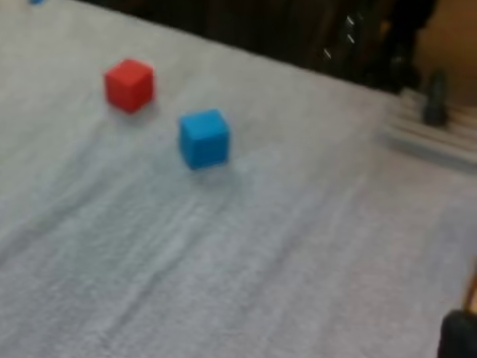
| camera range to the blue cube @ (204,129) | 57.4 centimeters |
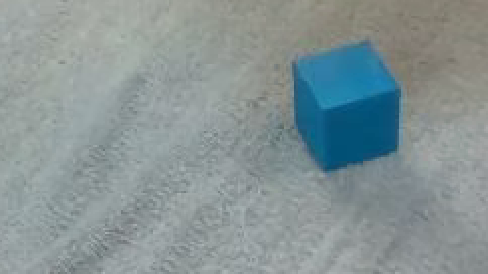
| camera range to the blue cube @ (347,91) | 57.0 centimeters |
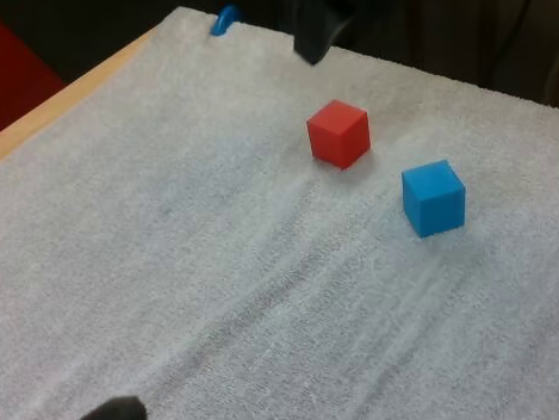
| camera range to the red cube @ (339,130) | 63.3 centimeters |
